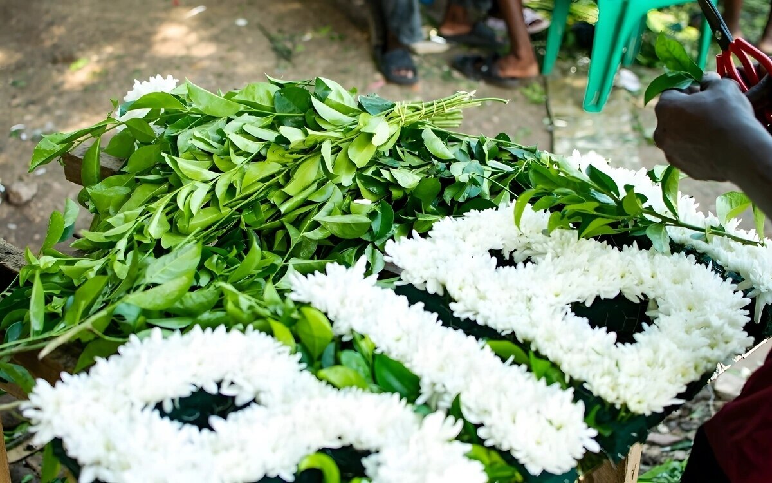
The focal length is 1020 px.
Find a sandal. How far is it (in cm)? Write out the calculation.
Pixel: (483, 70)
Edge pixels: (453, 58), (518, 84)
Apparent size = √((518 − 453)² + (84 − 58)²) = 70 px
Physical size ≈ 18.0 cm
Depth = focal length × physical size / apparent size = 1020 × 18.0 / 70 = 262.3 cm
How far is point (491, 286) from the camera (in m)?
0.948
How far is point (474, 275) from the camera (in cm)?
96.0
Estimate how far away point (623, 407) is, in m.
0.864
